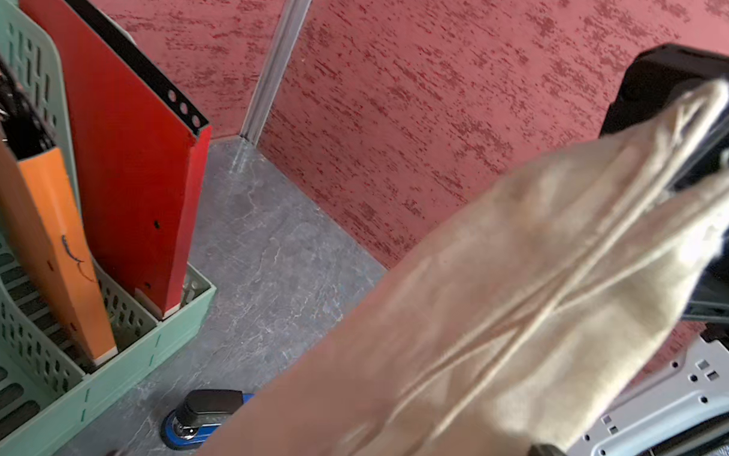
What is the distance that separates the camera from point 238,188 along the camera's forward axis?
0.764 m

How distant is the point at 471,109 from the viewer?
0.743 m

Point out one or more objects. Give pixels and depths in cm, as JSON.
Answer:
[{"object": "orange folder", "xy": [53, 229], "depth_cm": 21.2}, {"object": "red folder", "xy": [127, 142], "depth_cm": 31.0}]

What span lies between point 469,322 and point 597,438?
464 mm

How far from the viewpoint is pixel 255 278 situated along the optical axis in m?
0.625

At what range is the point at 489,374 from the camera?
0.092 meters

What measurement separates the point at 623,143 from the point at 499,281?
0.040 meters

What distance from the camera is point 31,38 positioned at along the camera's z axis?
324 millimetres

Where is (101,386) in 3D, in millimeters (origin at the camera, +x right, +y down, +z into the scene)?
(-244, 137, 351)

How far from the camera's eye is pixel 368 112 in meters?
0.826

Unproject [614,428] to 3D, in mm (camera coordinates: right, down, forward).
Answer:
(263, 200, 448)

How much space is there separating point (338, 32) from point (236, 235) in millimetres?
431

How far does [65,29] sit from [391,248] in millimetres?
686

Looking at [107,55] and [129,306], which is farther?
[129,306]

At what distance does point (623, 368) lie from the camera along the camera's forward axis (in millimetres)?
92

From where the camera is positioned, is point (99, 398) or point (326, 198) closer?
point (99, 398)

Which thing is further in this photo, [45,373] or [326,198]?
[326,198]

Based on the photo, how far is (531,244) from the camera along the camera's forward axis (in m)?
0.096
